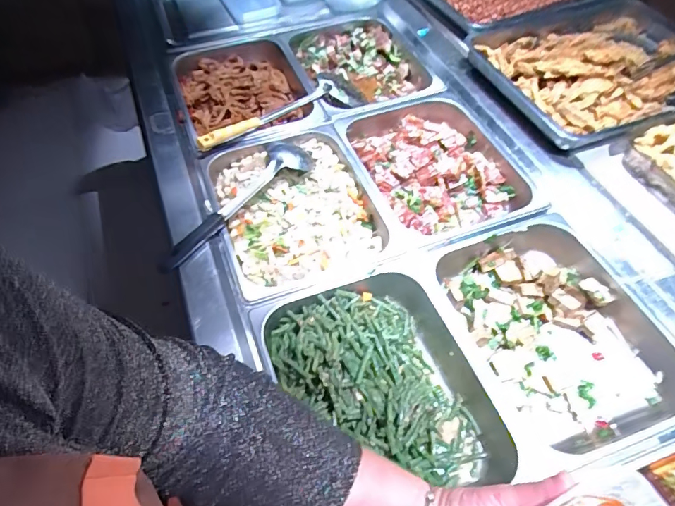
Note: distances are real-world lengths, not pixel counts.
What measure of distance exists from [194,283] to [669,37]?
1106 millimetres

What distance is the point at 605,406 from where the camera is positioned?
632 millimetres

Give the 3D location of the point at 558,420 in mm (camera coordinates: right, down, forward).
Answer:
(290, 222, 618)

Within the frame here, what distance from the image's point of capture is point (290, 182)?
77.3cm

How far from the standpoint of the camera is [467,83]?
3.137 ft

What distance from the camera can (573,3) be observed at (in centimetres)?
102.5

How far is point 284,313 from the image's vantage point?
2.073 ft

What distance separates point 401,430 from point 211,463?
0.283 metres

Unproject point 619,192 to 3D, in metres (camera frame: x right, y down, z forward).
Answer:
(0.464, -0.101, 0.784)

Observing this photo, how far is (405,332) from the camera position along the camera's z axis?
65.6 cm

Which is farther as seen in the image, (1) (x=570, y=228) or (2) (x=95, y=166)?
(2) (x=95, y=166)

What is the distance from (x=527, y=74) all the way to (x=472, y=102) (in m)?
0.107

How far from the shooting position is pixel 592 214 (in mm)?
744

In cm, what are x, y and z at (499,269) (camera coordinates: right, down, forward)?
(24.7, 2.6, 71.4)

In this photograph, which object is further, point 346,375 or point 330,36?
point 330,36

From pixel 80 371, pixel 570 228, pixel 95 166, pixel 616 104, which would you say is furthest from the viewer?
pixel 95 166

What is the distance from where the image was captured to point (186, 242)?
0.633 m

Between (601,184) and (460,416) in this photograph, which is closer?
(460,416)

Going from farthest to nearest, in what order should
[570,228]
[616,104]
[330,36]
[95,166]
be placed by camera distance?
[95,166]
[330,36]
[616,104]
[570,228]

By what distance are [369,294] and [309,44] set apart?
26.50 inches

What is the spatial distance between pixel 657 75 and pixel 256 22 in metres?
0.858

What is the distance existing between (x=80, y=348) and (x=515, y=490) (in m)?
0.319

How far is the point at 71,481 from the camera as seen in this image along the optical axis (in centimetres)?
16.7
